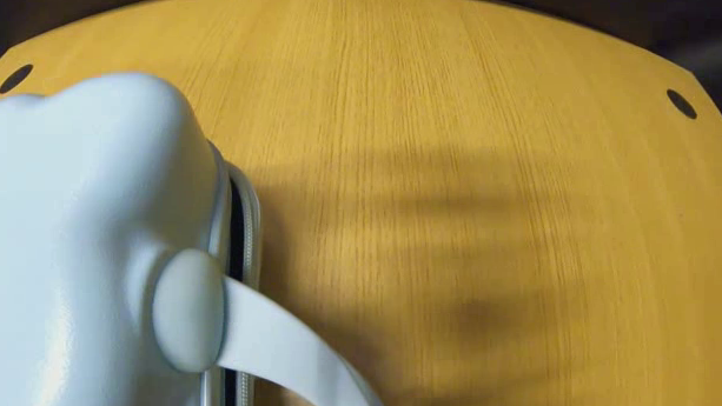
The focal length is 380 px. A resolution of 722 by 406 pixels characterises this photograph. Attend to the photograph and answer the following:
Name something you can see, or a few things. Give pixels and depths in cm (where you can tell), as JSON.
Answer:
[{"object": "wooden table", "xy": [507, 240], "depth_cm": 20.2}, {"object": "glossy white hard-shell suitcase", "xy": [12, 323]}, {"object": "white handle strap", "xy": [318, 383], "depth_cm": 9.8}]

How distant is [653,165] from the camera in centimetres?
25.1

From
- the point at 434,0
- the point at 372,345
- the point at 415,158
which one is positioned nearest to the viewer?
the point at 372,345

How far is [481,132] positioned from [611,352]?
0.587 ft

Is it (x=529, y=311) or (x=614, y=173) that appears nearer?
(x=529, y=311)

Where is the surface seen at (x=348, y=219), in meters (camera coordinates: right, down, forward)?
(-0.007, 0.010, 0.202)

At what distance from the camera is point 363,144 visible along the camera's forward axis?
0.224 metres

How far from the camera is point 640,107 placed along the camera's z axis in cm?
28.4

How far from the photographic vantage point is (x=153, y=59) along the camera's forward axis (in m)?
0.255

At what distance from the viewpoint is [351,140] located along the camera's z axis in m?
0.225

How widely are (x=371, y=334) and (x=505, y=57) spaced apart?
0.888 ft

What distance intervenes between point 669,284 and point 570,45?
0.271 meters

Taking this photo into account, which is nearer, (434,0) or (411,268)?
(411,268)

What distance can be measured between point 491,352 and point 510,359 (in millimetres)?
12

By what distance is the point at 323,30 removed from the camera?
27.6 centimetres

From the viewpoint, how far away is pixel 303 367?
3.89 inches

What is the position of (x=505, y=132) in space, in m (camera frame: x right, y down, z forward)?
(0.096, -0.058, 0.240)

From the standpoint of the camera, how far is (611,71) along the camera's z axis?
302 mm
